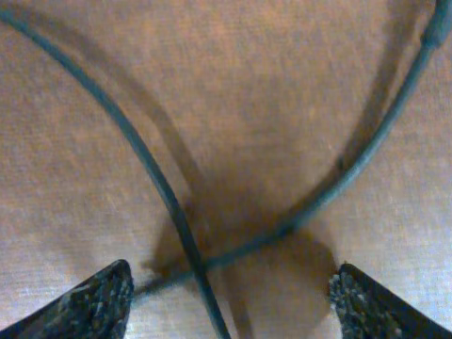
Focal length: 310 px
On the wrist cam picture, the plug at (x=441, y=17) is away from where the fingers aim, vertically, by 7cm up.
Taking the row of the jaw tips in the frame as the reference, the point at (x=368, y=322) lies below it.
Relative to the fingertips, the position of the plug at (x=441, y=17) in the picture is higher.
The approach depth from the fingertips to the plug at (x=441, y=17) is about 4cm.
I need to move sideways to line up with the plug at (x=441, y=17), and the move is 7cm to the right.
